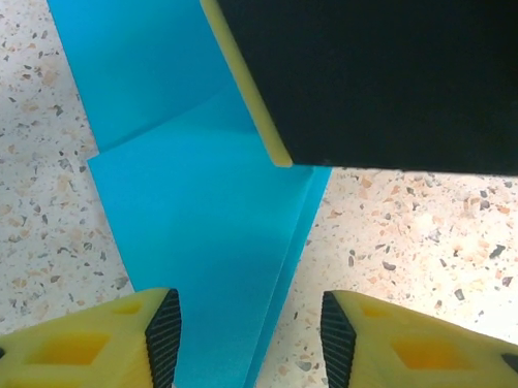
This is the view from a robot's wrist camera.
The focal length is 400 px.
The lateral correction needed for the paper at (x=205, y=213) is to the left.
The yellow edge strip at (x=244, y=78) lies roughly 6 cm from the fingertips.
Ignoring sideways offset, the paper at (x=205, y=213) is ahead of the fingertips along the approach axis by 4 cm.
